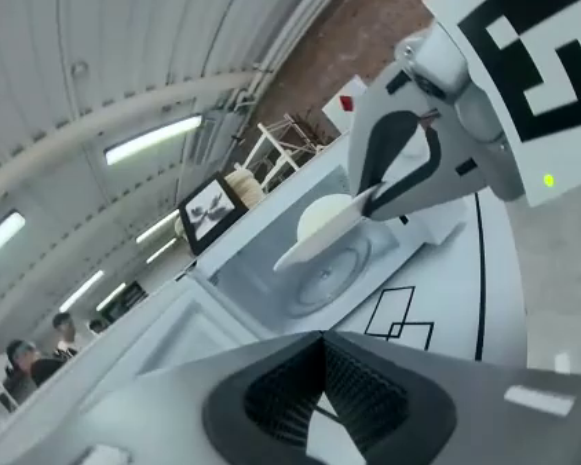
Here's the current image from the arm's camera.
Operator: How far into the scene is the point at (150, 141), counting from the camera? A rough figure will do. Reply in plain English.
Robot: The image puts the point at (150, 141) at a depth of 2.0 meters.
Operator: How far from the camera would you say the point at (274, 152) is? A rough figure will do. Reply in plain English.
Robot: The depth of the point at (274, 152) is 3.5 meters.
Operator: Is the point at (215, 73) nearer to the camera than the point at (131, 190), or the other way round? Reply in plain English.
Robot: Of the point at (131, 190) and the point at (215, 73), the lower depth value goes to the point at (215, 73).
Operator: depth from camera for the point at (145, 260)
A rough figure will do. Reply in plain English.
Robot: The z-distance from the camera to the point at (145, 260) is 5.1 meters.
